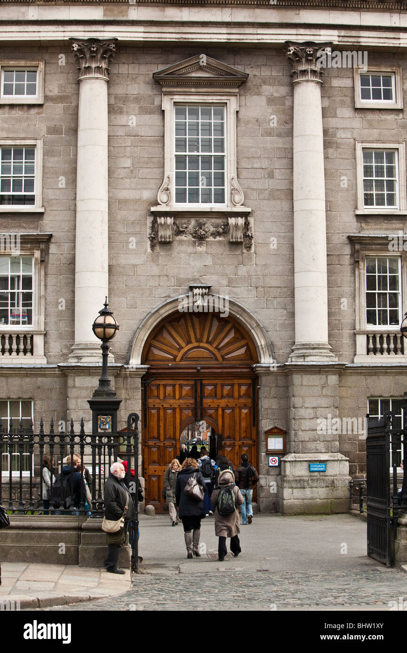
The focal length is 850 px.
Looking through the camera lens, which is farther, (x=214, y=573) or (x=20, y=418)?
(x=20, y=418)

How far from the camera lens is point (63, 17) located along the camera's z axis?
76.2 feet

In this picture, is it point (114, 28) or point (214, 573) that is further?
point (114, 28)

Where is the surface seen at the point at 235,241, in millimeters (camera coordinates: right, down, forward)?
(866, -2316, 23234)

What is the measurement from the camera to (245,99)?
23719 mm

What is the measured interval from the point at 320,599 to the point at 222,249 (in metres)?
13.2

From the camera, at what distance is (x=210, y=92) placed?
23.5m

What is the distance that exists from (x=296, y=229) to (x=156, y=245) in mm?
3829

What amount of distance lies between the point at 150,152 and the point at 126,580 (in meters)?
13.8

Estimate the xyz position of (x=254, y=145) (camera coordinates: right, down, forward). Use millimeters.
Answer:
(1402, -5014, 23609)

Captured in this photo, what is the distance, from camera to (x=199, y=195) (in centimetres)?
2362

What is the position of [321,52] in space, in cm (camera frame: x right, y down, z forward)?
(327, -760, 2358)

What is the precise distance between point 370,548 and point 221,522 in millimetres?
2748

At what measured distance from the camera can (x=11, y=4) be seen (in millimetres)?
23250

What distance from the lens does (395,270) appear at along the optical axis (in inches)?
945

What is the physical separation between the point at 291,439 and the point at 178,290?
16.4ft

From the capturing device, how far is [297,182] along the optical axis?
23.2 m

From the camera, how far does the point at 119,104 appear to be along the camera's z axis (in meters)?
23.5

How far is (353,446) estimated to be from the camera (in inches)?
910

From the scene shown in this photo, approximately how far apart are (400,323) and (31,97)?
12.0 metres
